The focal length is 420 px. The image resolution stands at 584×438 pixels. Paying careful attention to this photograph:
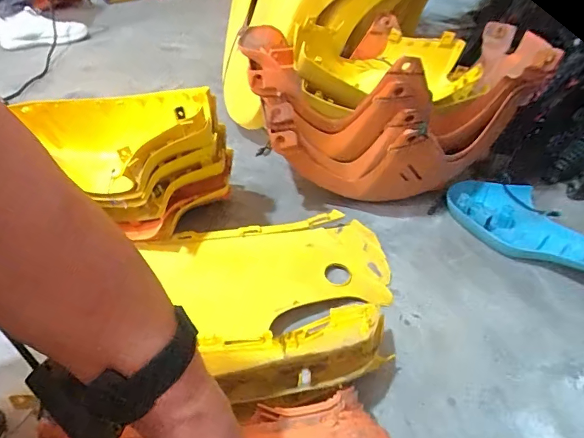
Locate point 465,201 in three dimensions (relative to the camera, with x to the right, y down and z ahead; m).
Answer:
(0.312, -0.032, 0.761)

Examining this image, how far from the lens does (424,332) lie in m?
0.60

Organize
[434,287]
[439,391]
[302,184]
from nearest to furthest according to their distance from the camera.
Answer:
[439,391] → [434,287] → [302,184]

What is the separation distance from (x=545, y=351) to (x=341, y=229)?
33.9 centimetres

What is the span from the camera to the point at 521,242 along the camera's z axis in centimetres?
70.2

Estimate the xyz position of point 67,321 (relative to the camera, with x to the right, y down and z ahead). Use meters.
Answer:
(-0.120, 0.055, 0.225)

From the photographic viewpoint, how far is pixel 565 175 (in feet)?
2.62

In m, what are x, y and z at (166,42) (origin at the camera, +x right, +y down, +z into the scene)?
(-0.421, -0.593, 1.420)

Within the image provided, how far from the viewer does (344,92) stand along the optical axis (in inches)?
24.72

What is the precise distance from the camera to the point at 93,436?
0.906ft

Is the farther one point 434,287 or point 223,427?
point 434,287

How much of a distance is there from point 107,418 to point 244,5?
2.880ft

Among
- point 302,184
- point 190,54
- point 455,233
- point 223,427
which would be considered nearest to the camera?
point 223,427

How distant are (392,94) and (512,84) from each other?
201mm

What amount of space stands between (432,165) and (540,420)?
0.38 metres

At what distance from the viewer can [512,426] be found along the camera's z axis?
0.51 meters

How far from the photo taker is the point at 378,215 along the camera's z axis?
2.535ft

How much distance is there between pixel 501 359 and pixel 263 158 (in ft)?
1.90

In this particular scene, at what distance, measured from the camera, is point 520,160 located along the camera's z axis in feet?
2.75

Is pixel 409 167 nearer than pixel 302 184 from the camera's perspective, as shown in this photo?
Yes

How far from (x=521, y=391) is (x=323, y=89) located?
49.4cm

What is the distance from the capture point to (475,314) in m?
0.61
